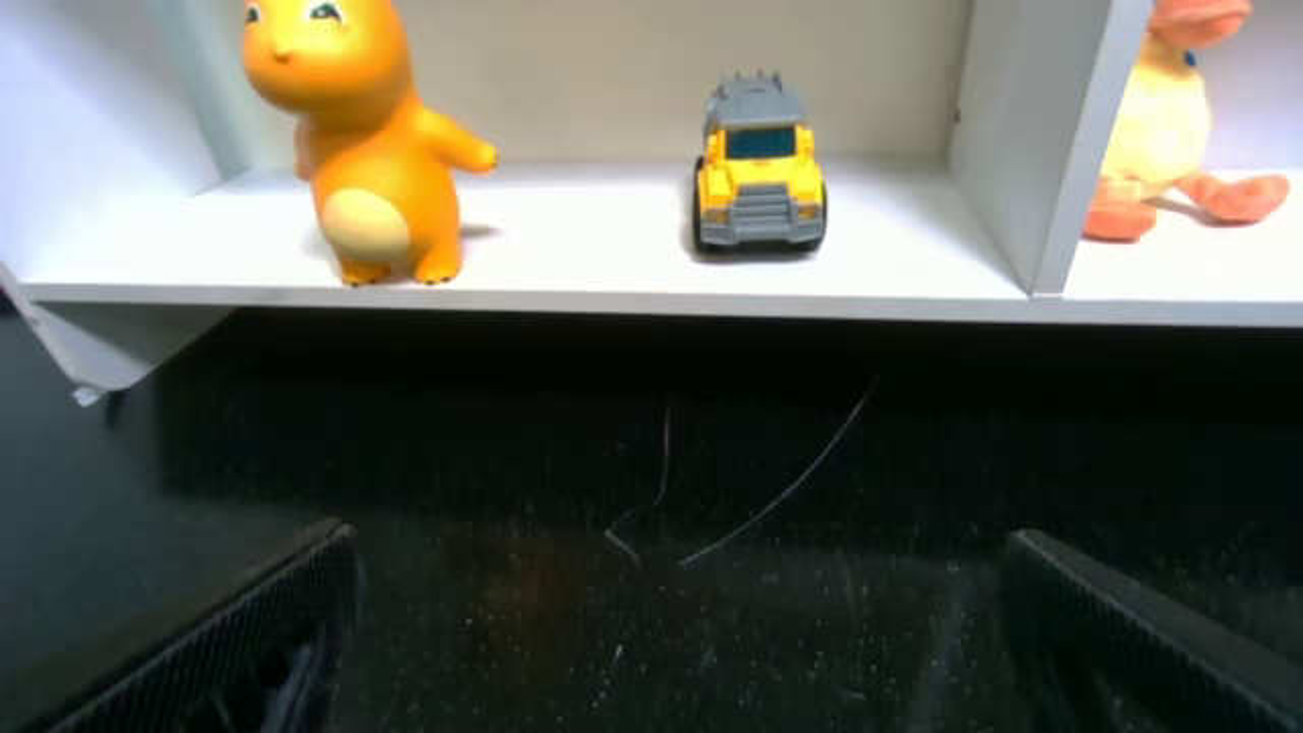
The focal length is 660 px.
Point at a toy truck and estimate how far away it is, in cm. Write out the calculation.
Location: (758, 163)
Opposite edges: (697, 162), (813, 160)
Apparent span = sqrt((813 - 697)**2 + (162 - 160)**2) = 116 px
Real span ~ 5.5 cm
Depth = focal length * real span / apparent span = 660 * 5.5 / 116 = 31.3 cm
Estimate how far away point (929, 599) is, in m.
0.265
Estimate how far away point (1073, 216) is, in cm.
26.3
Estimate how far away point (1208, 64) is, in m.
0.385
